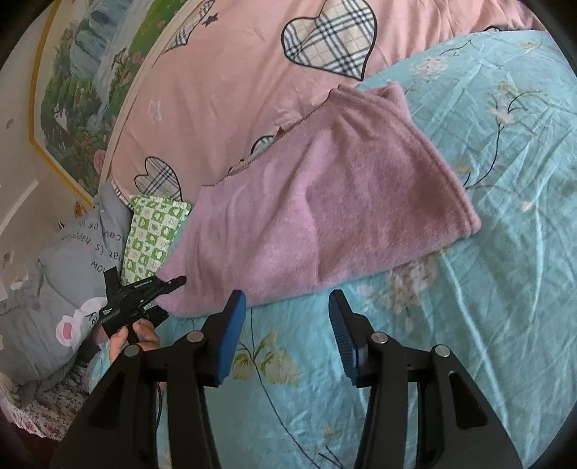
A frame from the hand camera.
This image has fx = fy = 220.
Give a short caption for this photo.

Mauve knit garment spread on a bed

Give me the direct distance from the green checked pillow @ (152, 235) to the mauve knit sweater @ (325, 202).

Roughly 58.8 cm.

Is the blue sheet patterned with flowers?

Yes, it is

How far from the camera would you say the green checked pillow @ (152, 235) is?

About 59.3 cm from the camera.

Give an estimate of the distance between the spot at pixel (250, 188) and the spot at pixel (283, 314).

approx 18.0 cm

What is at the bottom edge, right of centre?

Black gripper fingers

